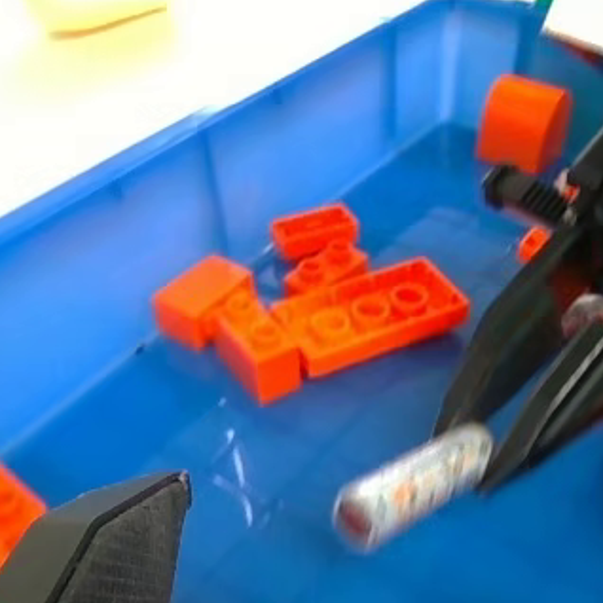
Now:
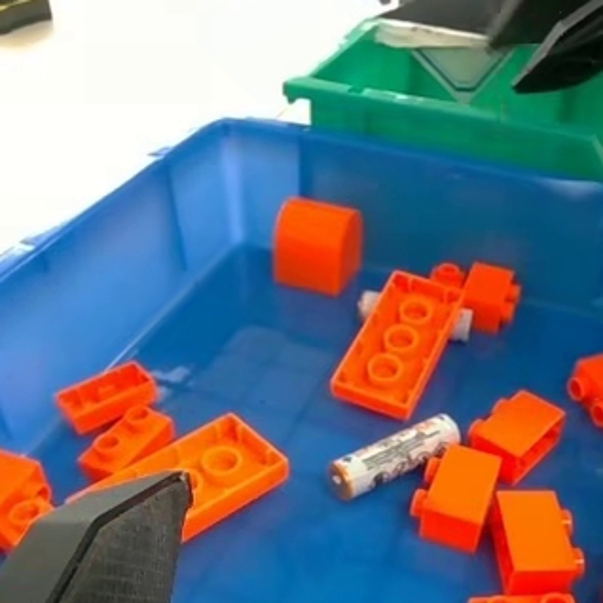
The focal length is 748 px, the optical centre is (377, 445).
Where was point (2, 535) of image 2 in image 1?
[217, 324]
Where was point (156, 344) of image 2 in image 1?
[362, 194]
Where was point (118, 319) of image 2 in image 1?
[330, 167]
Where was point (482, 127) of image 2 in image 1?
out of view
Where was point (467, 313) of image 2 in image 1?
out of view
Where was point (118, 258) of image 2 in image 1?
[339, 109]
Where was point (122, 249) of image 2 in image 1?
[344, 100]
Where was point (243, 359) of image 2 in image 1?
[438, 219]
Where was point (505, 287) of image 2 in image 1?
out of view
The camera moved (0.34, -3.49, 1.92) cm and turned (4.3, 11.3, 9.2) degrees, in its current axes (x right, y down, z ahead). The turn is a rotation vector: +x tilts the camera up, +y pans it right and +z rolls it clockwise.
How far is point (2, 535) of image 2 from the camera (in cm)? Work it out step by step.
Match in image 1: (217, 324)
Lens distortion: small
Corrected for the turn = (217, 324) rotated by (-4.3, -11.3, -9.2) degrees = (42, 416)
Parallax in y = 416 - 535 = -119 px
Pixels from centre = 416 - 445 = -29 px
Depth = (focal length * move down - pixels from centre * move ahead) / parallax = (748 * (-3.49) - (-29) * 1.92) / (-119) = (-2610.52 - (-55.68)) / (-119) = -2554.84 / (-119) = 21.5 cm
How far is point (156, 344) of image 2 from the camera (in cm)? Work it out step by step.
Match in image 1: (362, 194)
Lens distortion: small
Corrected for the turn = (362, 194) rotated by (-4.3, -11.3, -9.2) degrees = (178, 266)
Parallax in y = 266 - 344 = -78 px
Pixels from centre = 266 - 445 = -179 px
Depth = (focal length * move down - pixels from centre * move ahead) / parallax = (748 * (-3.49) - (-179) * 1.92) / (-78) = (-2610.52 - (-343.68)) / (-78) = -2266.84 / (-78) = 29.1 cm
